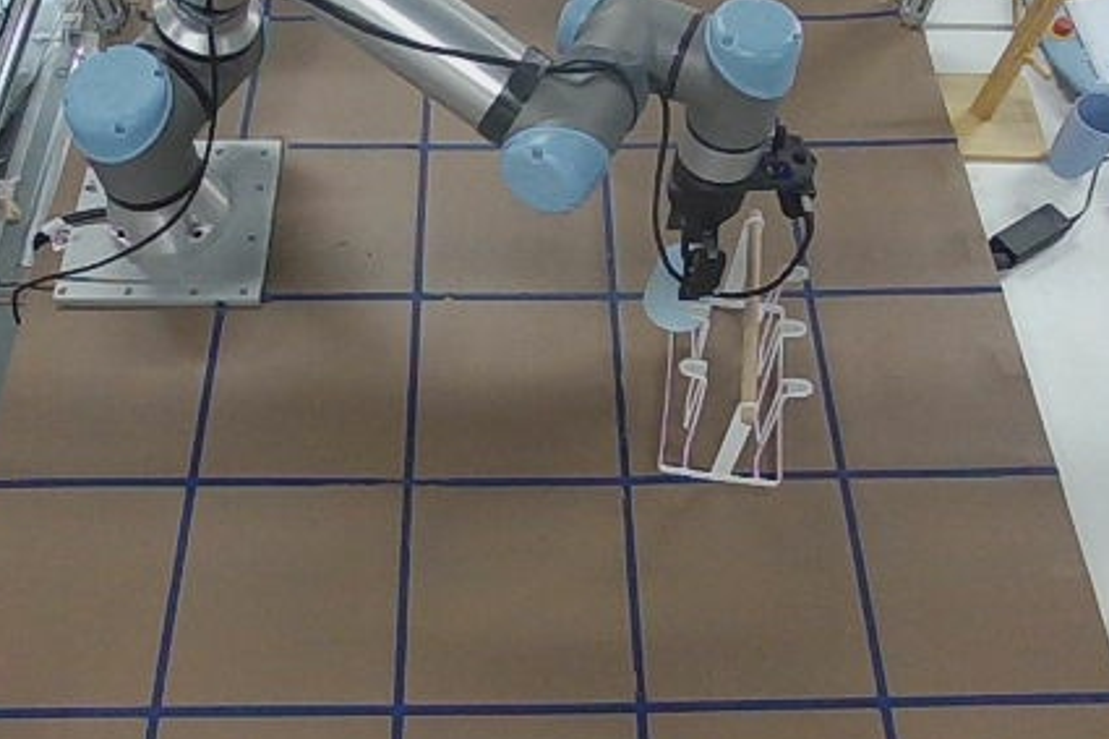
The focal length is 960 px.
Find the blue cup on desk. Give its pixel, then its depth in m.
(1097, 121), 1.301 m
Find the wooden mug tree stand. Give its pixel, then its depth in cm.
(1003, 110), 140.0 cm
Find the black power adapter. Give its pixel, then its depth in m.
(1047, 223), 1.298 m
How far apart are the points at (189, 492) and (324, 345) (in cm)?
22.6
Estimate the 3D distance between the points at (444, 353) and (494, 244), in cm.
16.8
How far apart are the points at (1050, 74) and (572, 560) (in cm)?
105.9
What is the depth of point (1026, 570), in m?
1.004
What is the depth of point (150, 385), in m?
1.121
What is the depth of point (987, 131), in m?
1.390
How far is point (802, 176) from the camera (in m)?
0.887
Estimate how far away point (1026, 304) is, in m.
1.257
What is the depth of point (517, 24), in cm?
141.1
